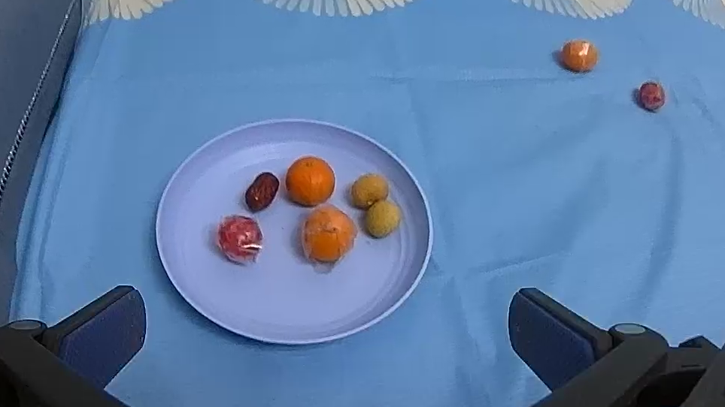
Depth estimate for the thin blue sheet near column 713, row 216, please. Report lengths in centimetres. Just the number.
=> 43.8
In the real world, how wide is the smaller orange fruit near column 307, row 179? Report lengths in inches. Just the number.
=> 1.5
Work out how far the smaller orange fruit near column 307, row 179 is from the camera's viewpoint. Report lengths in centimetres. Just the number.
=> 42.5
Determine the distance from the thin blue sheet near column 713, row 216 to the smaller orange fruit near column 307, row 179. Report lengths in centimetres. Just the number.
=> 38.0
